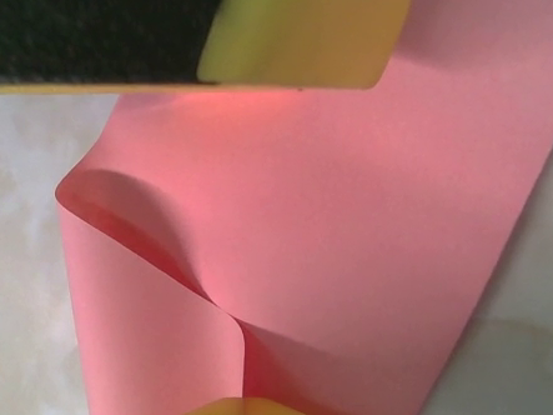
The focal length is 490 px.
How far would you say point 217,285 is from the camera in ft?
0.340

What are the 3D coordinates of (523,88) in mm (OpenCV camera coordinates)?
(40, -19, 84)

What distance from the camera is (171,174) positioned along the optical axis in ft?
0.366

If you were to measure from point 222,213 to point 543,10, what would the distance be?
0.067 meters

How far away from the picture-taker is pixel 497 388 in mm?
79

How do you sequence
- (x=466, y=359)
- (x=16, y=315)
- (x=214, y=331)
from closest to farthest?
(x=466, y=359)
(x=214, y=331)
(x=16, y=315)

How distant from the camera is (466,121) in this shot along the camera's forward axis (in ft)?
0.282

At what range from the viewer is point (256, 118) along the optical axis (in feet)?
0.343

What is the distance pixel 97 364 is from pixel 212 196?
0.049 meters

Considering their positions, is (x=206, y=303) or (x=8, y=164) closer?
(x=206, y=303)

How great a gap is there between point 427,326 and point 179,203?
5.8cm

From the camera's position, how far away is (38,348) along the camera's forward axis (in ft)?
0.415

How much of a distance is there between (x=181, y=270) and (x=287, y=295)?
0.027 metres

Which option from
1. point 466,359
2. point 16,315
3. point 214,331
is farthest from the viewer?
point 16,315

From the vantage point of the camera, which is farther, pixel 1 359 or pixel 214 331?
pixel 1 359

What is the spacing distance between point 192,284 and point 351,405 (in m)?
0.042

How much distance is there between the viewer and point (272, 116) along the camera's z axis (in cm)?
10.3

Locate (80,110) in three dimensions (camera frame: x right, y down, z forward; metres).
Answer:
(-0.054, -0.027, 0.134)

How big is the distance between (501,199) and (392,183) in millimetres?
18

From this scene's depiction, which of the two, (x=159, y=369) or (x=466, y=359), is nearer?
(x=466, y=359)

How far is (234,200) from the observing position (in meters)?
0.104

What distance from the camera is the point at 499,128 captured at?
8.4 centimetres

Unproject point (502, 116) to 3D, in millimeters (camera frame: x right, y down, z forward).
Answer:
(37, -15, 84)
